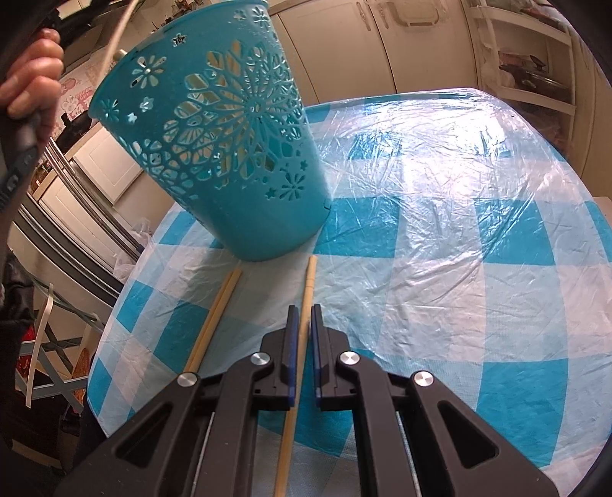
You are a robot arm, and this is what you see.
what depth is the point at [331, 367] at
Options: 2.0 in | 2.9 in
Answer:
2.9 in
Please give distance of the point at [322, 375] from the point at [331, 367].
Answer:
0.2 in
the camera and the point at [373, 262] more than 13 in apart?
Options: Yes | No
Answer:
No
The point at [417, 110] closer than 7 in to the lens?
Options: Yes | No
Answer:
No
